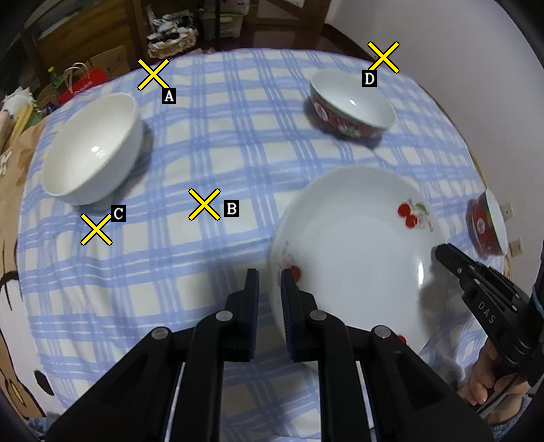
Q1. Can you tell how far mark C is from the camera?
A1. around 16.1 centimetres

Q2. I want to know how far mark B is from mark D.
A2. around 168.7 centimetres

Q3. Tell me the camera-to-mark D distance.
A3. around 100.2 centimetres

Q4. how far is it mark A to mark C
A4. around 24.8 centimetres

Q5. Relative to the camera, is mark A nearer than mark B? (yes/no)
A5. no

